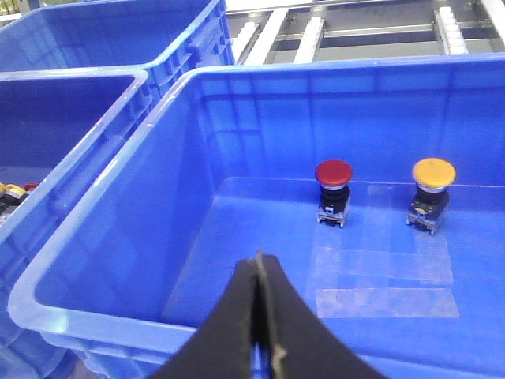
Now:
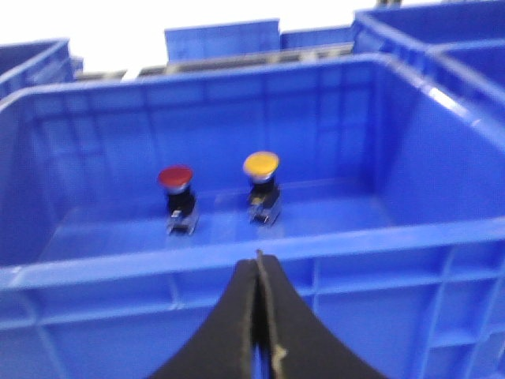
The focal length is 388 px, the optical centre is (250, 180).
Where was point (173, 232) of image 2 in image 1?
[323, 221]
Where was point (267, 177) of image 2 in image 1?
[438, 189]
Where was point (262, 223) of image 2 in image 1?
[422, 228]
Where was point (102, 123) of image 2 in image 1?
[263, 106]
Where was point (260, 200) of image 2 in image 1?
[425, 211]
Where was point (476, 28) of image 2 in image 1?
out of view
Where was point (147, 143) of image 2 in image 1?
[305, 127]
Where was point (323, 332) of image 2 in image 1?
on the gripper
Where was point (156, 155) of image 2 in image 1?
[312, 139]
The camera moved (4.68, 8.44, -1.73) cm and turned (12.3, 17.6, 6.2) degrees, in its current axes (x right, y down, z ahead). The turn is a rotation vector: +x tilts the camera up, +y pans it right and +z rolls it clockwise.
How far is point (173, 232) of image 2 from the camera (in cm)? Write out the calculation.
Match in image 1: (323, 221)
Lens distortion: small
Corrected for the turn = (323, 221) rotated by (-12.3, -17.6, -6.2) degrees = (212, 306)
Disparity in y = 306 - 232 = 74 px
Pixels from centre = 306 - 180 = 126 px
Depth = (focal length · move down - pixels from centre · move ahead) / disparity = (388 · 8.44 - 126 · (-1.73)) / 74 = (3274.72 - (-217.98)) / 74 = 3492.7 / 74 = 47.2 cm
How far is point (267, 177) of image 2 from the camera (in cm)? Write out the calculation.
Match in image 1: (438, 189)
Lens distortion: small
Corrected for the turn = (438, 189) rotated by (-12.3, -17.6, -6.2) degrees = (313, 257)
Disparity in y = 257 - 177 = 80 px
Pixels from centre = 257 - 180 = 77 px
Depth = (focal length · move down - pixels from centre · move ahead) / disparity = (388 · 8.44 - 77 · (-1.73)) / 80 = (3274.72 - (-133.21)) / 80 = 3407.93 / 80 = 42.6 cm
